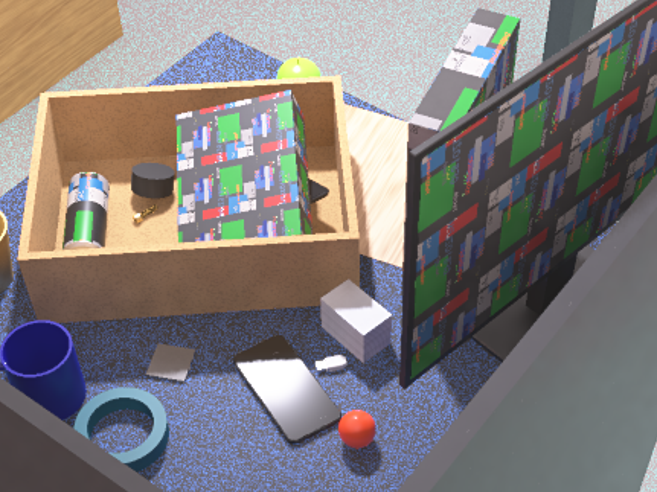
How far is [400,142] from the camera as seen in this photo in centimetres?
168.8

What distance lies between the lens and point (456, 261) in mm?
1185

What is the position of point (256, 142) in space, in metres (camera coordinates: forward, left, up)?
(1.489, 0.089, 0.129)

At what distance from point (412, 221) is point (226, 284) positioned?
16.70 inches

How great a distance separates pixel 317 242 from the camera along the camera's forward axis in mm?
1402

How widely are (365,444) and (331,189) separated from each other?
425mm

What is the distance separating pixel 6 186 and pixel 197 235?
5.097 ft

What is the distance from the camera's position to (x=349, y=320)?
4.598 feet

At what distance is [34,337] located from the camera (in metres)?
1.380

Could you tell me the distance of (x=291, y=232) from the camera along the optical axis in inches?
55.64

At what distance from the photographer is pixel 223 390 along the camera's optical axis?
140.4 centimetres

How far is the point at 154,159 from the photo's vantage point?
1.671m

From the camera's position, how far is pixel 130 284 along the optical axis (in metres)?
1.433

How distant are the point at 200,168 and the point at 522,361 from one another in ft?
2.113

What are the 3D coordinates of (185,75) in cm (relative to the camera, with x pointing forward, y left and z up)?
(180.0, 21.6, 25.7)

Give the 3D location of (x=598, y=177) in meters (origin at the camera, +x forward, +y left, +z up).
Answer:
(1.316, -0.300, 0.076)
